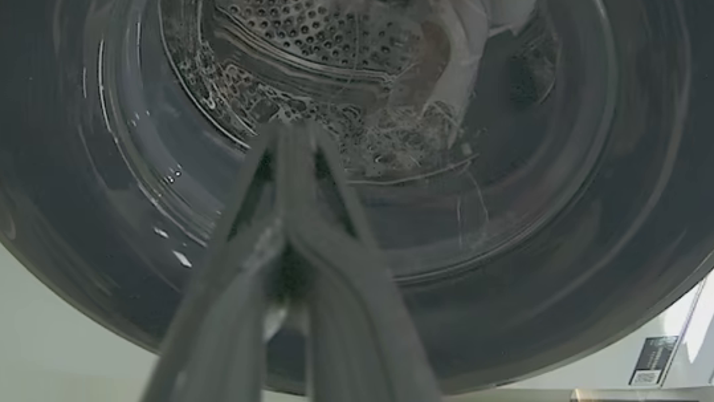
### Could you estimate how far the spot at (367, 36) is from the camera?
Roughly 0.425 meters.

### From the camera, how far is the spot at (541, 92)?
0.404 meters from the camera.

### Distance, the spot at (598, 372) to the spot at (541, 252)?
Straight line: 0.155 meters.

